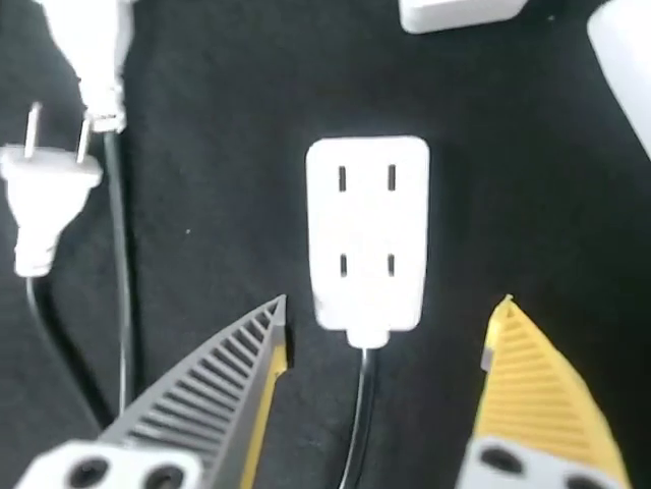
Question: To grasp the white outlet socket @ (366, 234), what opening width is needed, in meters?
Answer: approximately 0.030 m

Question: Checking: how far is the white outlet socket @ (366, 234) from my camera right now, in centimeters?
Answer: approximately 11.6 cm

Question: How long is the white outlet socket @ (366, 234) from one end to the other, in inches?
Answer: approximately 2.2 in

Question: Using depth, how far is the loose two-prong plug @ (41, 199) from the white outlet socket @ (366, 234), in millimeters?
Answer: approximately 92 mm

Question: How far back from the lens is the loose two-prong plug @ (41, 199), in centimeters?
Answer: approximately 13.1 cm

